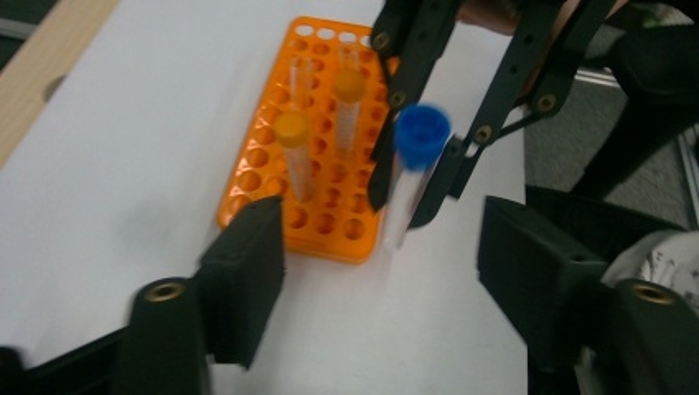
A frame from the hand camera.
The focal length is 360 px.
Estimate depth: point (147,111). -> 14.7 inches
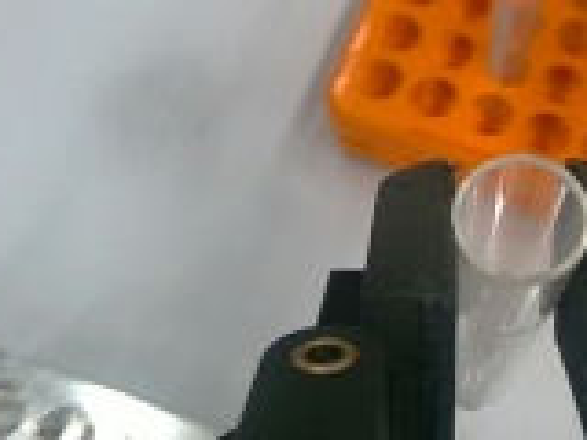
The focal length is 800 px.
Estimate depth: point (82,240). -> 13.8 inches
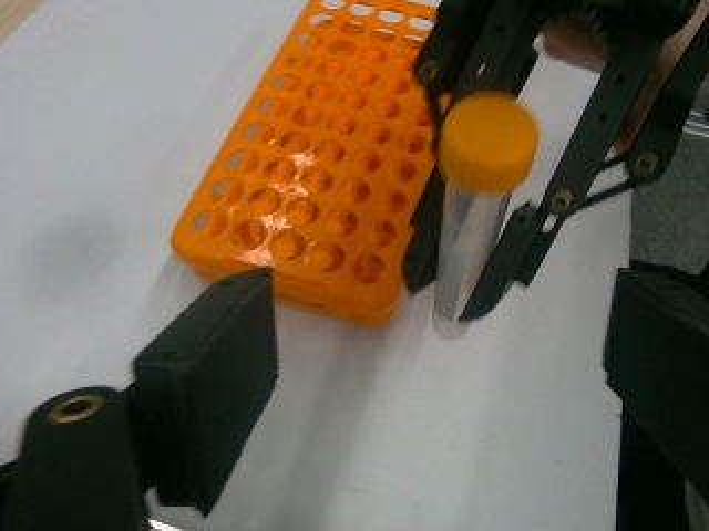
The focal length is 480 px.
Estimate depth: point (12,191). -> 13.3 inches
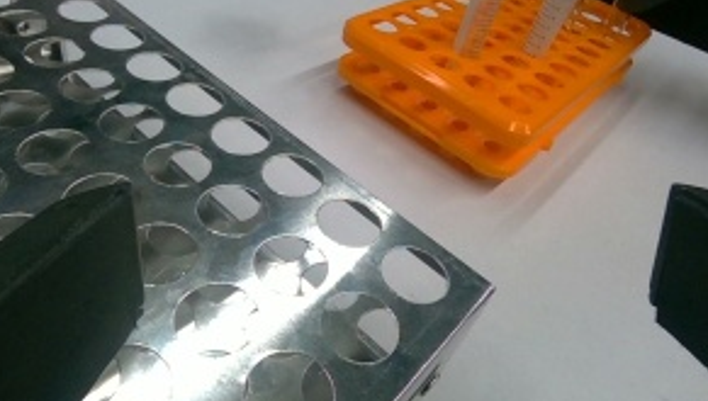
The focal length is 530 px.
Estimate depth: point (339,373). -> 4.6 inches
